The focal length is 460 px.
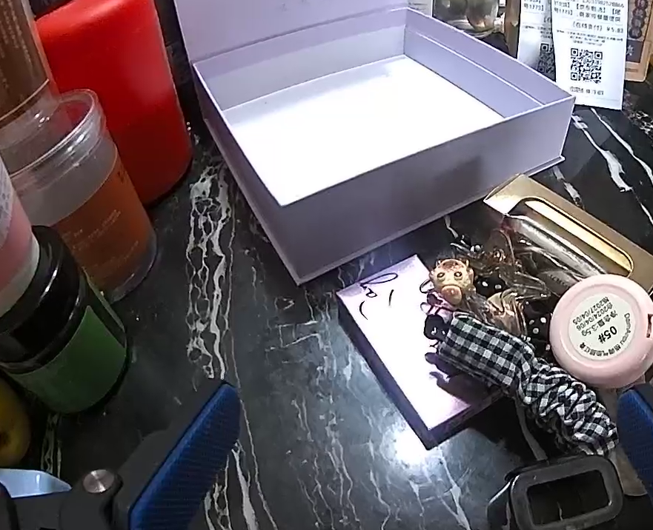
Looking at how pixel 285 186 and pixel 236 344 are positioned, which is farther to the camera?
pixel 285 186

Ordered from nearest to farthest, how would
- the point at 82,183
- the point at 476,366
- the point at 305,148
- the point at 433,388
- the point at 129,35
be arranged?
1. the point at 476,366
2. the point at 433,388
3. the point at 82,183
4. the point at 129,35
5. the point at 305,148

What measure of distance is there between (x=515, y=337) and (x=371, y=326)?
73 mm

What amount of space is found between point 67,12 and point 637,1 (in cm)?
48.9

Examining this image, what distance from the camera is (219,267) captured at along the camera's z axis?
0.28 meters

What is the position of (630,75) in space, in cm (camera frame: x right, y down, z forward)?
(31.4, -20.6, 37.3)

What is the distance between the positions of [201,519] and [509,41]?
0.49m

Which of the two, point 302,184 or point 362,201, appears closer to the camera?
point 362,201

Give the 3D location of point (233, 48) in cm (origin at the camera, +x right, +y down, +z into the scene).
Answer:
(-8.8, -18.5, 36.0)

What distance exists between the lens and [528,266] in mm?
224

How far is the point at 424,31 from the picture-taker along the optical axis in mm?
391

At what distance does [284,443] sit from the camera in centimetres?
20.3

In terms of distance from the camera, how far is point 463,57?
0.36 m

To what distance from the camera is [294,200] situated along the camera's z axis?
22.1 cm

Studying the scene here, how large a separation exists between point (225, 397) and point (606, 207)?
0.28 meters

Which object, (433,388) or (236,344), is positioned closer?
(433,388)

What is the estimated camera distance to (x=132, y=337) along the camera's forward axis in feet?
0.83

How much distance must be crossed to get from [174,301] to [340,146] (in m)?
0.17

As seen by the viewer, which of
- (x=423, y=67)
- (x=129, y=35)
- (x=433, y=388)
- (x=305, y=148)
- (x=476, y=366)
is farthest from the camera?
(x=423, y=67)

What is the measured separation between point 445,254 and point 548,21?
0.861 ft

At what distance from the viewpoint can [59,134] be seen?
0.688 feet

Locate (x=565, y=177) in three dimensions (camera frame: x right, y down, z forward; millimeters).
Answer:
(174, -65, 296)

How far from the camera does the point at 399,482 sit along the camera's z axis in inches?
7.21
